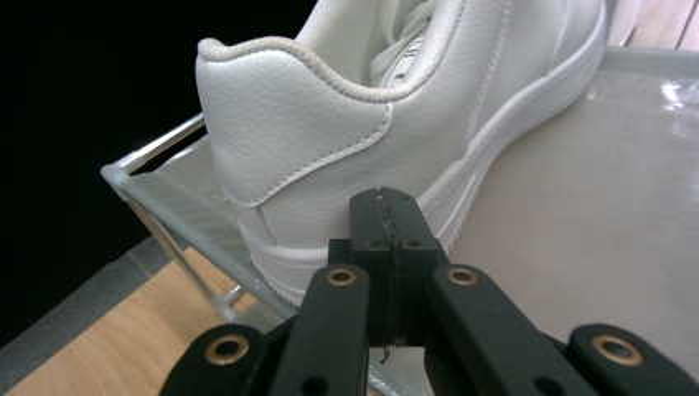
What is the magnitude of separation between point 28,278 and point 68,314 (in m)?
0.18

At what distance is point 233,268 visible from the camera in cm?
16.3

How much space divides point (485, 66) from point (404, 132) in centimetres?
4.4

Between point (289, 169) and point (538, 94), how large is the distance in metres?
0.15

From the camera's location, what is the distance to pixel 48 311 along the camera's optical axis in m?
1.09

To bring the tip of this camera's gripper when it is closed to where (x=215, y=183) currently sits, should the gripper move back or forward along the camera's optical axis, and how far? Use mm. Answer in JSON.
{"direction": "forward", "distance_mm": 111}

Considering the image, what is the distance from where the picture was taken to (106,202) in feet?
3.39

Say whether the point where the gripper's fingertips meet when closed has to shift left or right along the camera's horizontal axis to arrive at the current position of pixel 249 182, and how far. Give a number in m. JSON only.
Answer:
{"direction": "left", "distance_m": 0.033}

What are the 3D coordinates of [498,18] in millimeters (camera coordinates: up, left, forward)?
(63, -53, 126)

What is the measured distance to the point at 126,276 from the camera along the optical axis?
1.18 metres

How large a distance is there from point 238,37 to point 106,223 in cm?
70.1

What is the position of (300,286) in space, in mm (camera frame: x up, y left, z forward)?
(-28, 15, 111)

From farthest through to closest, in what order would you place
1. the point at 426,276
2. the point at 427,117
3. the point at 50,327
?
the point at 50,327 → the point at 427,117 → the point at 426,276

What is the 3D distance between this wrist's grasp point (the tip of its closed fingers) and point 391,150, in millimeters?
22

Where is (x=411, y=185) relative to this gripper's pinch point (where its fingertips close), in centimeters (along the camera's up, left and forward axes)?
(1.1, -1.3, 1.2)

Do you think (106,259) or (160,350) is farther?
(106,259)

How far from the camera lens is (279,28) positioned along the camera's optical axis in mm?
1240

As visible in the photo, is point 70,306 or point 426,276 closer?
point 426,276

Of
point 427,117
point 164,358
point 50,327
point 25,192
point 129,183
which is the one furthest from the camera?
point 50,327

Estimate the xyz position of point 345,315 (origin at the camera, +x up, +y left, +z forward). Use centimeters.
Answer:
(-2.0, 0.1, 6.2)

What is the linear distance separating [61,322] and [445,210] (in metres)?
1.38

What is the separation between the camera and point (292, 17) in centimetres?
126.9

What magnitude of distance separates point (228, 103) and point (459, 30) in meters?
0.08

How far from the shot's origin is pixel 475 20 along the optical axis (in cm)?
12.1

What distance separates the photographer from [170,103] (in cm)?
105.1

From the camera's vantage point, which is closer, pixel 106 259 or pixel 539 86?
pixel 539 86

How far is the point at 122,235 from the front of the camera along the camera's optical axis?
45.04 inches
